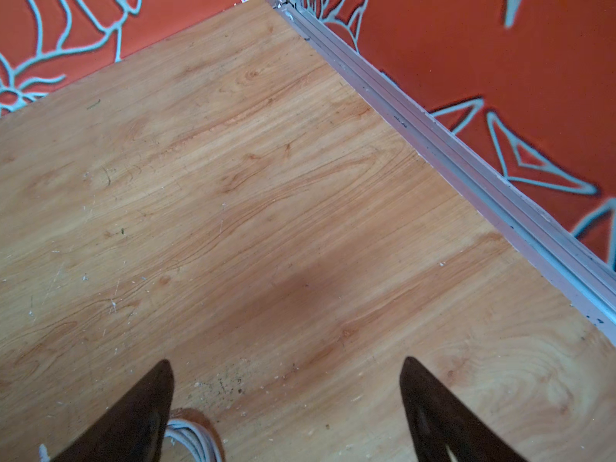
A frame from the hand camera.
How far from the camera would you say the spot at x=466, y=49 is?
25.1 centimeters, roughly.
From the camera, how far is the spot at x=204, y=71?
Close to 33.2 centimeters.
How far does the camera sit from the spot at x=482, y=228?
22.7 centimeters, roughly.
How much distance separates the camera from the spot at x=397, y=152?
About 26.2 centimeters from the camera.
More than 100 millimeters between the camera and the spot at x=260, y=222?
yes
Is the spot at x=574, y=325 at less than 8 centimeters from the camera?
no
